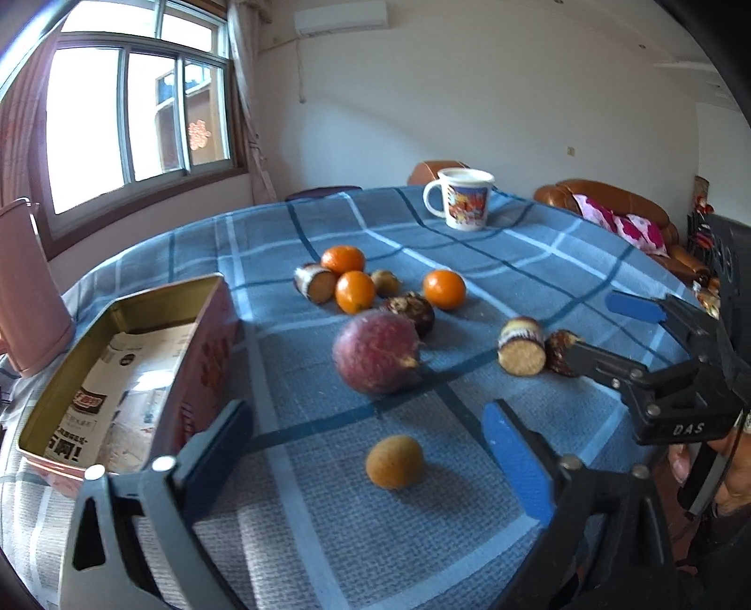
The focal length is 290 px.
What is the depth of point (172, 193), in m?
1.21
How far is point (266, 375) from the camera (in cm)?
18.4
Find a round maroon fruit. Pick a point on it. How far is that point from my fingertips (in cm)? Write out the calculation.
Where the fingertips would meet: at (366, 395), depth ~ 13.1 cm
Round maroon fruit: at (376, 359), depth ~ 14.7 cm
Ahead = object depth - fingertip depth = 14.7 - 13.1 = 1.6 cm
Right of the fingertips ~ 0.5 cm
Down from the fingertips ~ -1.5 cm
Distance = sqrt(ahead**2 + right**2 + down**2) = sqrt(1.6**2 + 0.5**2 + (-1.5)**2) = 2.2 cm
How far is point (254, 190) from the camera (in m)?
2.12
